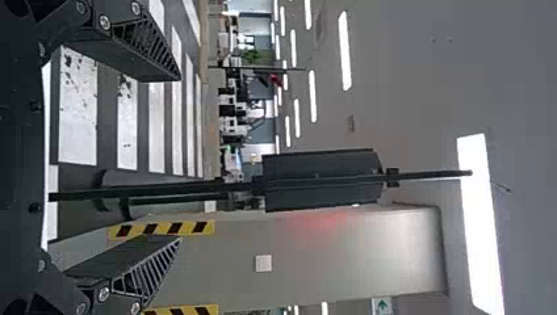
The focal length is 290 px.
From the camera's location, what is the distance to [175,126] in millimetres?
4242

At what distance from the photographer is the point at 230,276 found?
220.6 centimetres

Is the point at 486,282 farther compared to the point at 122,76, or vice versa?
the point at 122,76

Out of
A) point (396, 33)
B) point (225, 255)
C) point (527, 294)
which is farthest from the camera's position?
point (396, 33)

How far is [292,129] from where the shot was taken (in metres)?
9.92

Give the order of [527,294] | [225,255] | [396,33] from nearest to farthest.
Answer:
[527,294] < [225,255] < [396,33]

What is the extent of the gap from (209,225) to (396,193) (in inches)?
82.98

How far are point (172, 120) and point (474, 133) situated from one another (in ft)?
11.88

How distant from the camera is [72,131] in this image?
177.1 cm

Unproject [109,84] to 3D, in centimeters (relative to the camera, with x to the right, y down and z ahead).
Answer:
(-138.9, -57.5, 227.0)

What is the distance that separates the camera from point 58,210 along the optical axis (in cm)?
166.6

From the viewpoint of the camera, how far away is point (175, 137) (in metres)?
4.22

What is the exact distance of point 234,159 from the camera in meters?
9.62

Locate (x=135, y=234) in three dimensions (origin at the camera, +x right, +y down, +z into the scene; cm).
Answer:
(-111.7, 59.5, 215.4)

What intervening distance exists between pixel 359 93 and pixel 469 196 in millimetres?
2458

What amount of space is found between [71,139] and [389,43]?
3174mm

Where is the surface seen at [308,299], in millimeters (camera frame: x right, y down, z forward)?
(197, 1135, 2239)

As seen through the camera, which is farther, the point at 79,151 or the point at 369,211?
the point at 369,211

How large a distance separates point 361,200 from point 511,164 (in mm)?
965

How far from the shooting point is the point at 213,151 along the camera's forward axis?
7247 mm

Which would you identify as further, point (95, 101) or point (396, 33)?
point (396, 33)

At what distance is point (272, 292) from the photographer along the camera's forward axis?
7.291 ft

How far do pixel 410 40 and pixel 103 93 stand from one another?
281.1 centimetres
